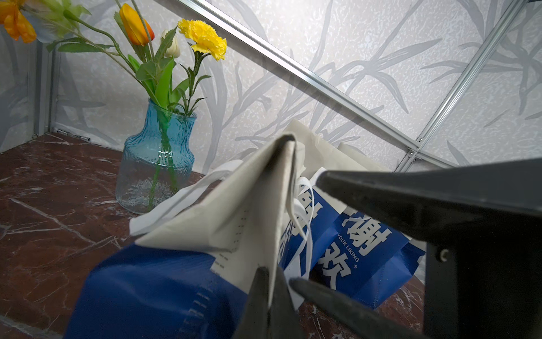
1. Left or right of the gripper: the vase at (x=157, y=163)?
left
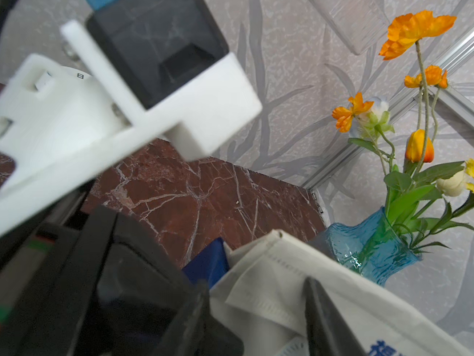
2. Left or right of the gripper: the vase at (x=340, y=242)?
right
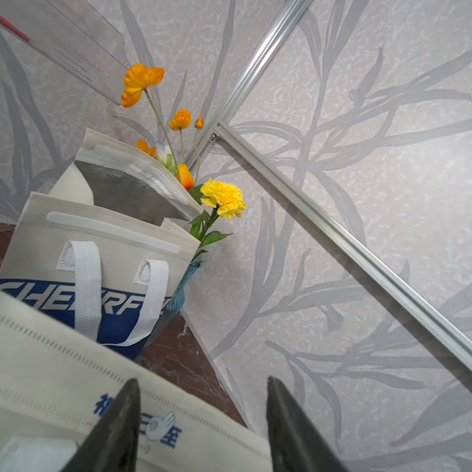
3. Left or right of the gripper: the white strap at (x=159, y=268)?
left
